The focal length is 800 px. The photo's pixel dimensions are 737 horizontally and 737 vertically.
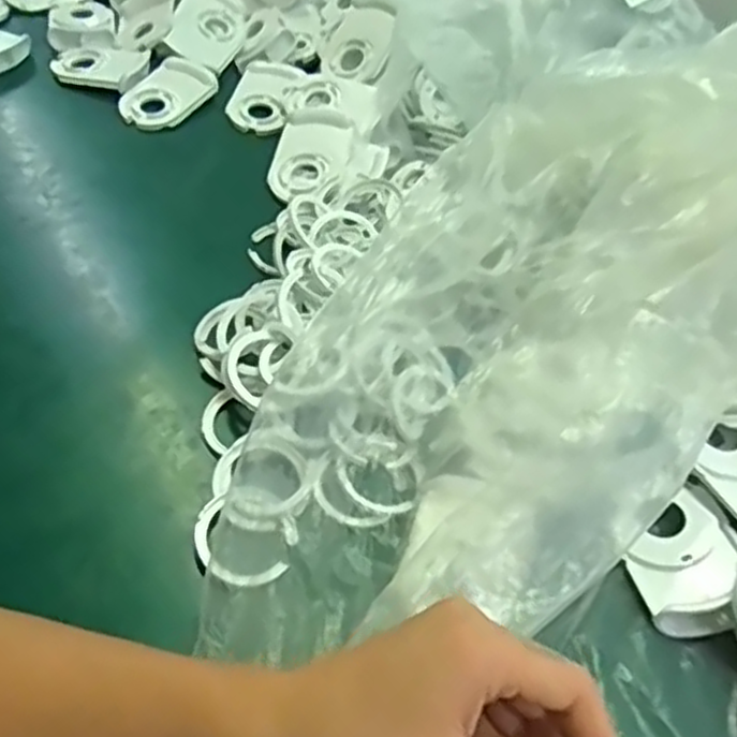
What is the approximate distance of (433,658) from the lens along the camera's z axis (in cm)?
28.5

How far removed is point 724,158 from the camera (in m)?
0.440

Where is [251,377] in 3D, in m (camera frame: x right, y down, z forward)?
(-0.069, 0.004, 0.463)

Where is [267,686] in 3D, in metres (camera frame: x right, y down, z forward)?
(-0.037, 0.115, 0.293)

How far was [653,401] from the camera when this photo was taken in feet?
1.318

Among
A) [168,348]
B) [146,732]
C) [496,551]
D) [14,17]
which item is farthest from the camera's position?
[14,17]

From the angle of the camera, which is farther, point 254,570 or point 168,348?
point 168,348

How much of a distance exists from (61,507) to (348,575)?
0.150 metres

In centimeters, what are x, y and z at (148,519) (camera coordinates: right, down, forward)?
(-11.4, 7.7, 40.6)

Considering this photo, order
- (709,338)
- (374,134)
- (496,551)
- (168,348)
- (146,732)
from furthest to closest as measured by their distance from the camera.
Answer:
1. (374,134)
2. (168,348)
3. (709,338)
4. (496,551)
5. (146,732)

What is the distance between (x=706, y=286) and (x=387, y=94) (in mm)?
299

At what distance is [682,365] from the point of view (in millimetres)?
413

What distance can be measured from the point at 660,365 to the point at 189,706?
0.271 meters

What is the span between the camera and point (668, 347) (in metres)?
0.415

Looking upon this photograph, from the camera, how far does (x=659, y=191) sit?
455mm

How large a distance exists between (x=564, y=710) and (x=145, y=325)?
32.8 cm

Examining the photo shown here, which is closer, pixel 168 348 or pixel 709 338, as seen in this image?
pixel 709 338

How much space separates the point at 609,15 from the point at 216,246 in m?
0.367

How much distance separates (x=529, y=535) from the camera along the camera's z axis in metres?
0.383

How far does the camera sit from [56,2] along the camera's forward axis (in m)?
0.736

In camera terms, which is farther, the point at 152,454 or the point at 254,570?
the point at 152,454

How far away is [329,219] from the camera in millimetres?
553
